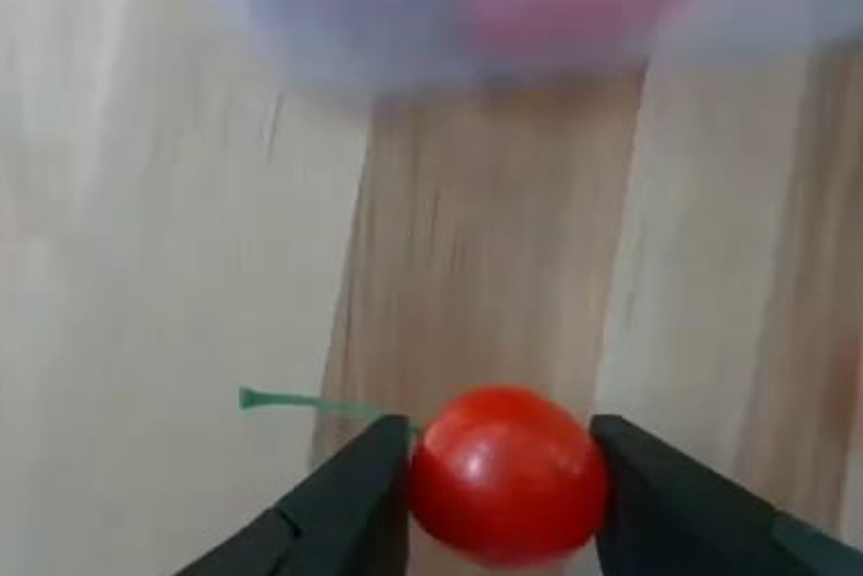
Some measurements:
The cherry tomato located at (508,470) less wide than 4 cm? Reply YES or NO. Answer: YES
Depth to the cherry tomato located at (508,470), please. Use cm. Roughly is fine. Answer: Approximately 9 cm.
